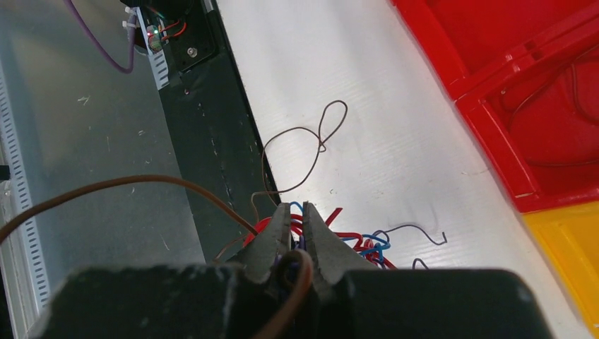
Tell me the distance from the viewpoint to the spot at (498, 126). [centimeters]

27.1 centimeters

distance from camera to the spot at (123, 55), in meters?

0.485 meters

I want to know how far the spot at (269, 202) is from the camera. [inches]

15.5 inches

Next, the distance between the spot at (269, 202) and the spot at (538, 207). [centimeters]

27.9 centimeters

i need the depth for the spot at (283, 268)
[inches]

3.0 inches

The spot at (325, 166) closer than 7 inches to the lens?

no

